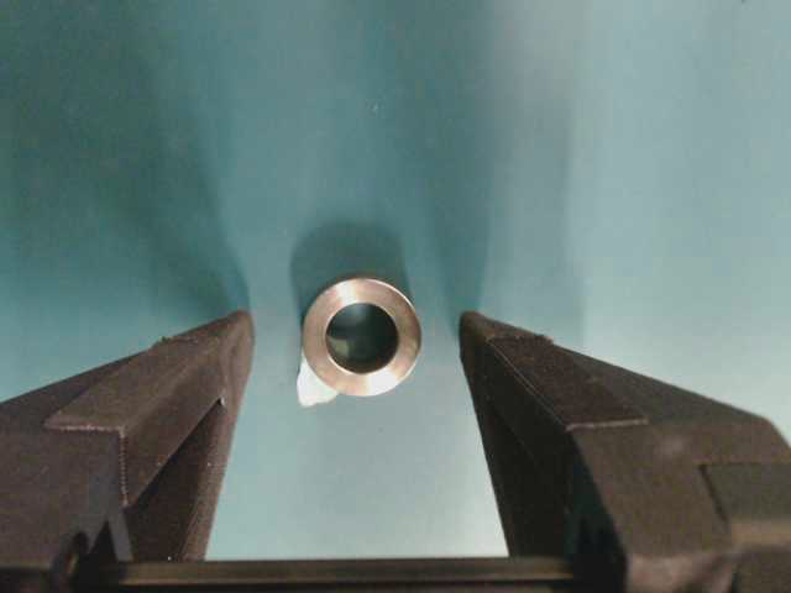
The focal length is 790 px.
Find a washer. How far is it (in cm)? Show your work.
Pixel: (362, 337)
Edges: (362, 276), (362, 395)
Apparent span = 395 - 276 = 119 px
Physical span ~ 2.4 cm
Distance = focal length * physical span / apparent span = 790 * 2.4 / 119 = 15.9 cm
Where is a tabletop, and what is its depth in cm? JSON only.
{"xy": [644, 185], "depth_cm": 15.9}
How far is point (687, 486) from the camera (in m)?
0.078
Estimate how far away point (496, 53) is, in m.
0.154
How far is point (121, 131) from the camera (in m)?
0.153
